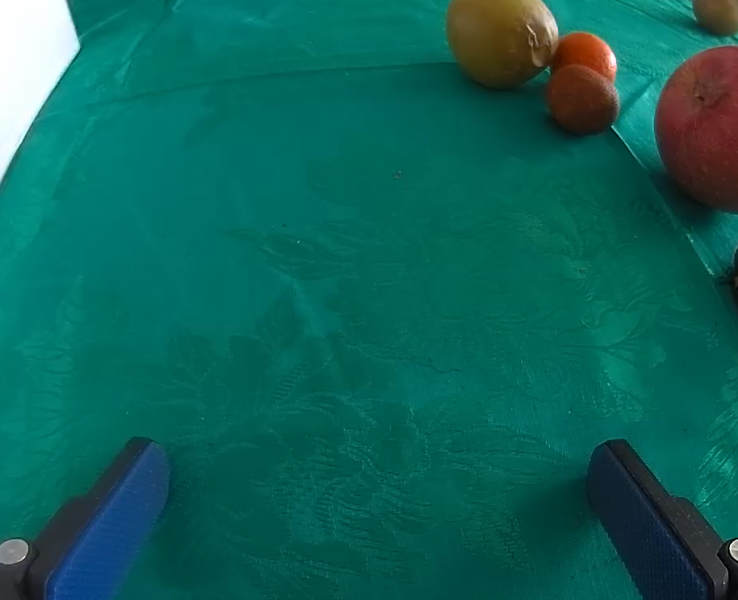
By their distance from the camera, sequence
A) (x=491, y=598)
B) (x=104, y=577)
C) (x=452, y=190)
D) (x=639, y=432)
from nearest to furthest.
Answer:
(x=104, y=577)
(x=491, y=598)
(x=639, y=432)
(x=452, y=190)

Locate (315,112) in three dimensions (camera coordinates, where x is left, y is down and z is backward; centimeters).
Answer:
(2.3, -8.0, -20.1)

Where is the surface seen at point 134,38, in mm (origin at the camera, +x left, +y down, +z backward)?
(155, -172, -270)

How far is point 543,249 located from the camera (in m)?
0.153

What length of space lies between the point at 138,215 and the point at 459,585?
0.514 feet

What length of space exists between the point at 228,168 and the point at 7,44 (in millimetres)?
159

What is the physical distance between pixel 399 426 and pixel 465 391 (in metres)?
0.020

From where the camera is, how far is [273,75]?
22.3cm

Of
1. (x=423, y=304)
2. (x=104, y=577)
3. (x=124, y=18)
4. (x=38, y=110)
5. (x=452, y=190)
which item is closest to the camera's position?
(x=104, y=577)

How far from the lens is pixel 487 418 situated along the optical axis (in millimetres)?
120

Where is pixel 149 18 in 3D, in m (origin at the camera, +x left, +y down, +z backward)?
(0.156, -0.199, -0.289)

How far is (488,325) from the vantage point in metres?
0.137

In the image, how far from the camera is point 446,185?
0.172m

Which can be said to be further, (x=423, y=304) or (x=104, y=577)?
(x=423, y=304)

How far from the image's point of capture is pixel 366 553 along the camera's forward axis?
0.333ft

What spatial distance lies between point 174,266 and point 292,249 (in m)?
0.039

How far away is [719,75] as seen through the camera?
0.436ft

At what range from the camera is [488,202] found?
16.6 centimetres

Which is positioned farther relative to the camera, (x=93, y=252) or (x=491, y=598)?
(x=93, y=252)

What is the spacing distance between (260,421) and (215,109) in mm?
150

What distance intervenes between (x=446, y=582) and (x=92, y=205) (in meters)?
0.177

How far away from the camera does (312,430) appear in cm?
12.0

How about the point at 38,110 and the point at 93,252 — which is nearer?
the point at 93,252
